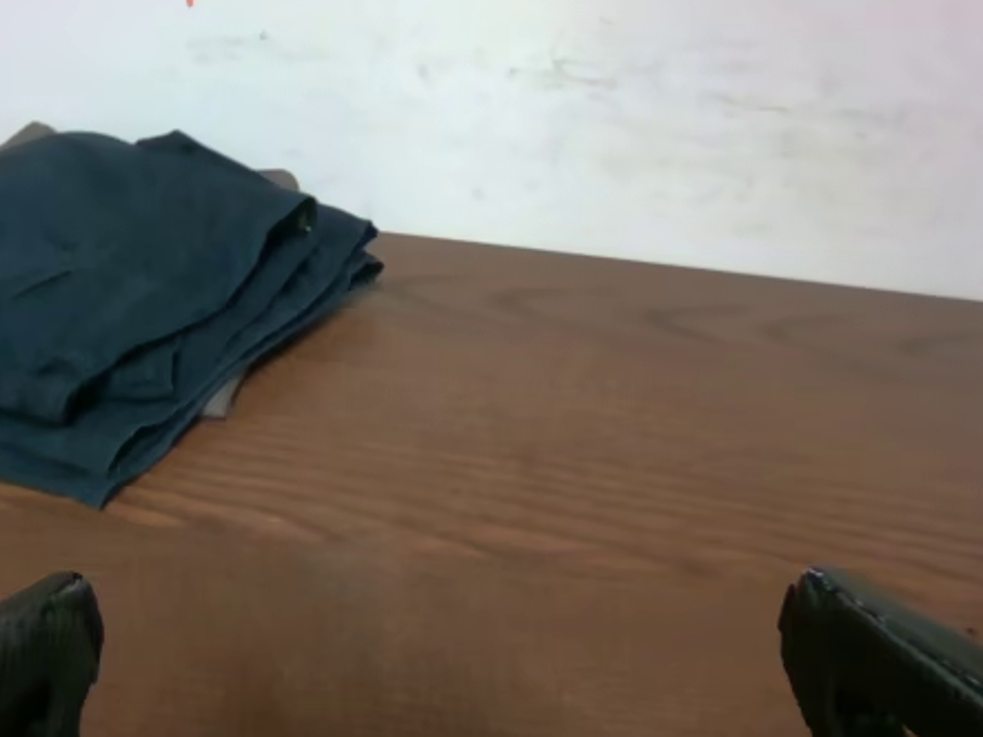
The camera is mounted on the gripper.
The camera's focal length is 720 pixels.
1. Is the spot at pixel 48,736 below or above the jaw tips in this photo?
The spot at pixel 48,736 appears below the jaw tips in the photo.
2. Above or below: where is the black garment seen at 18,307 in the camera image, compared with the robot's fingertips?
The black garment seen at 18,307 appears above the robot's fingertips in the camera image.
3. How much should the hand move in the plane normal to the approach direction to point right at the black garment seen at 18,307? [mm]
Move 218 millimetres left and 67 millimetres down.
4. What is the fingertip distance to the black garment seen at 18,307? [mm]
Distance is 351 millimetres.
